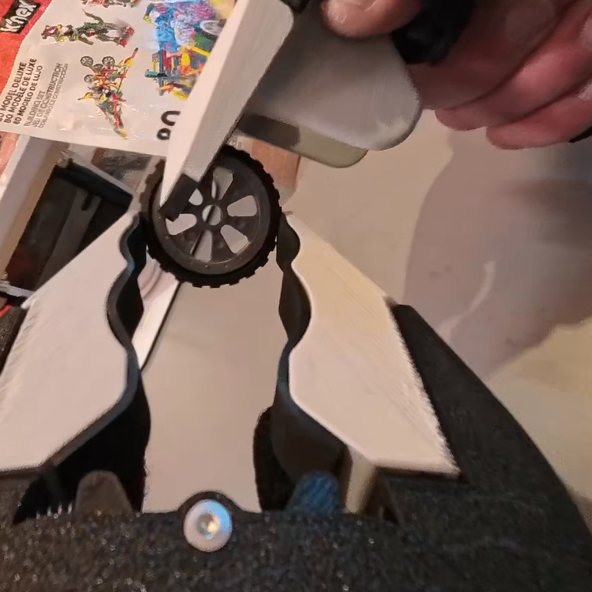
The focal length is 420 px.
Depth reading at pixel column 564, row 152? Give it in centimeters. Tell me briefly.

Estimated at 20.7 cm.

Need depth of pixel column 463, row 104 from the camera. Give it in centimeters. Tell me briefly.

Somewhere near 15.3 cm.

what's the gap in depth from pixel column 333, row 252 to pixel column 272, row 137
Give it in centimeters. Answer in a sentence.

Pixel column 272, row 137 is farther by 3.3 cm.

